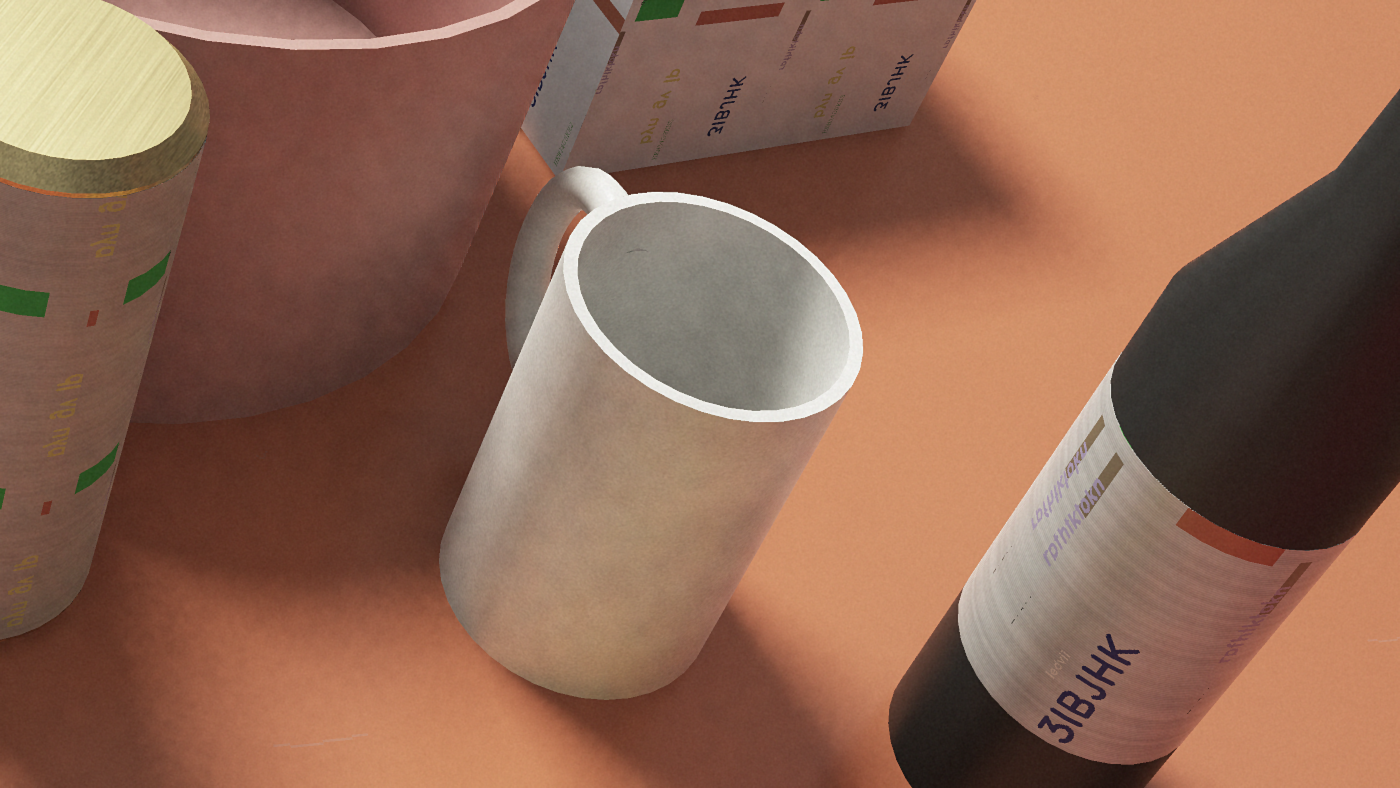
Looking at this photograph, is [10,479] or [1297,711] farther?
[1297,711]

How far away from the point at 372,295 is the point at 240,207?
5.7 cm

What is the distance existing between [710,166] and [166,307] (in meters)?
0.21

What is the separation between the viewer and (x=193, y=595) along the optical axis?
1.662 ft

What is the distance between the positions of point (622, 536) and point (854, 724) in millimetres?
93

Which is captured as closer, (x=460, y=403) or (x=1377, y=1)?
(x=460, y=403)

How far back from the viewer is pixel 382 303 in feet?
1.79

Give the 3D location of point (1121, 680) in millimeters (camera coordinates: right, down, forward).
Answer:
(89, 60, 491)

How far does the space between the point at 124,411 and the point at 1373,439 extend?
0.24 m

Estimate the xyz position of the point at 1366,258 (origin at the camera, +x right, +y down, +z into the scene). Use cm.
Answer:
(12.2, -2.5, 43.0)

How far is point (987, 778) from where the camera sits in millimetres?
522

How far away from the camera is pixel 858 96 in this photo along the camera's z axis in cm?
69.5

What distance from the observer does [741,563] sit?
510 millimetres

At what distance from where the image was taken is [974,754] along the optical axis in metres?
0.52

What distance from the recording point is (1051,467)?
49.7 cm

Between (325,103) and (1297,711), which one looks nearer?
(325,103)

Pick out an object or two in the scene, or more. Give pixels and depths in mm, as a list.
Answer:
- mug (624,462): 474 mm

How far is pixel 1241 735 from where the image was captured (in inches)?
23.23
